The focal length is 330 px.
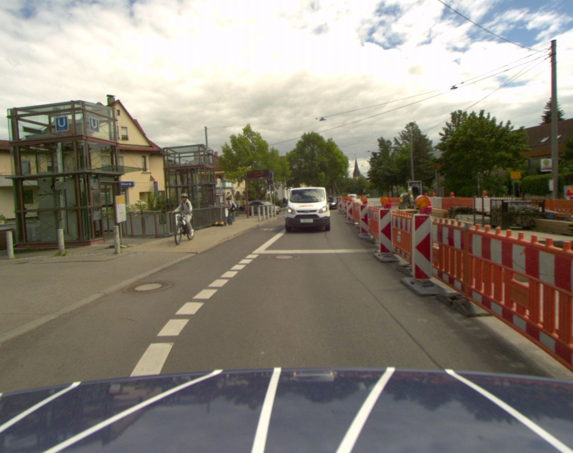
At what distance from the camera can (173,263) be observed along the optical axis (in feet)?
28.5

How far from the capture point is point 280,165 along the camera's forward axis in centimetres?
4260

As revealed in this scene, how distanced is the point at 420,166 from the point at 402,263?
64120mm

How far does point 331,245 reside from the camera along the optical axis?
11.3m

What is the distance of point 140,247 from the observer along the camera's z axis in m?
11.3

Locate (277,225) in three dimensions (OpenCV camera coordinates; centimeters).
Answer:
(-59, -12, 1961)

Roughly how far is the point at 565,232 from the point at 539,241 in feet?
3.27

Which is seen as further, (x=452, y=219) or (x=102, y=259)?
(x=452, y=219)

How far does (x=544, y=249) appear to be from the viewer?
828 centimetres

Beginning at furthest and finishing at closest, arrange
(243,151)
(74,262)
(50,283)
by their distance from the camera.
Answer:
(243,151)
(74,262)
(50,283)

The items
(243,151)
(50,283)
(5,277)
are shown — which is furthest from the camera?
(243,151)

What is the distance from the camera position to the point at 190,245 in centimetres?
1133

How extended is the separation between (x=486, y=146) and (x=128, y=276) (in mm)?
38673

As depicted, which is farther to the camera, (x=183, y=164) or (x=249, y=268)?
(x=183, y=164)

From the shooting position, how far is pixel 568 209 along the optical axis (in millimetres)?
12182

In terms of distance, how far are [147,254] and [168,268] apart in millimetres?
2410

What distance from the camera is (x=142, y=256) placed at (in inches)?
387

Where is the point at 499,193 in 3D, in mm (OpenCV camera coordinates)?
(23614, -3764, 37845)

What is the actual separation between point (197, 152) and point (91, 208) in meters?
11.2

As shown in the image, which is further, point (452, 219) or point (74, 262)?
point (452, 219)

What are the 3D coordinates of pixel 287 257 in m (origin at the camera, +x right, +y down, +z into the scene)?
(0.02, 0.83, 9.36)

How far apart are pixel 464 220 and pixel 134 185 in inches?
1141

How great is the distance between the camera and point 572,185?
24574mm
